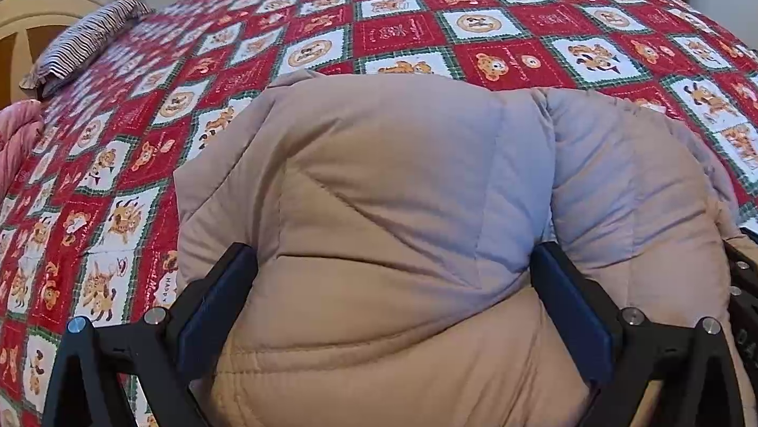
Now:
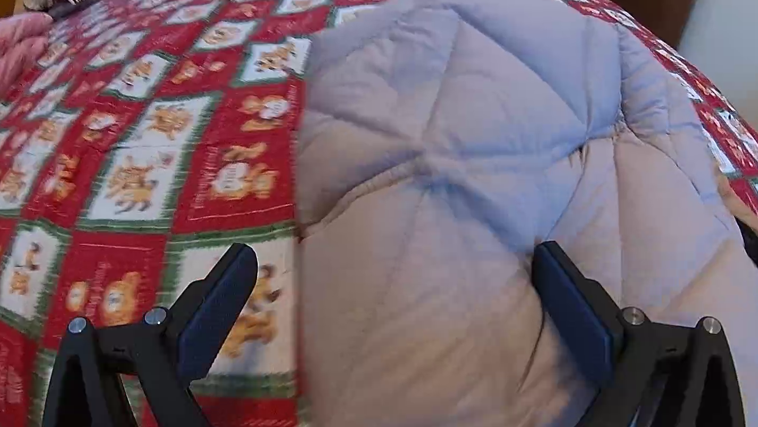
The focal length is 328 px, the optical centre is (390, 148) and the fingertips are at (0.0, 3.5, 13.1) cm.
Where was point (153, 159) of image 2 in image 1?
[113, 266]
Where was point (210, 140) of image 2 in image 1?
[153, 243]
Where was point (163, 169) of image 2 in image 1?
[120, 277]
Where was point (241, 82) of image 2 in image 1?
[185, 165]
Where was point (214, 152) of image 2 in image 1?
[157, 257]
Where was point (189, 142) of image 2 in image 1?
[138, 245]
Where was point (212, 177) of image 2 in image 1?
[155, 287]
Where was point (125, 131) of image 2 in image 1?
[94, 233]
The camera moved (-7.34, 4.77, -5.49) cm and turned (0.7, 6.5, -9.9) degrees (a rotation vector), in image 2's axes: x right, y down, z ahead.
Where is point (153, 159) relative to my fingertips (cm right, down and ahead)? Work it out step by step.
In image 1: (113, 266)
Lens distortion: too large to triangulate
Depth by eye ≈ 21.1 cm
Right of the camera ≈ -18.9 cm
Down from the camera ≈ 0.9 cm
From the fingertips = (right, down, depth) - fingertips = (-18.9, 0.9, 21.1) - (0.0, 3.5, 13.1) = (-18.9, -2.6, 8.0) cm
Would the fingertips close on that exact spot? no
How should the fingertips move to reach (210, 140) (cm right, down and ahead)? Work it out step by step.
In image 1: (153, 243)
Lens distortion: too large to triangulate
Depth by eye ≈ 23.0 cm
Right of the camera ≈ -14.2 cm
Down from the camera ≈ -0.6 cm
From the fingertips = (right, down, depth) - fingertips = (-14.2, -0.6, 23.0) - (0.0, 3.5, 13.1) = (-14.2, -4.1, 9.9) cm
Would the fingertips close on that exact spot? no
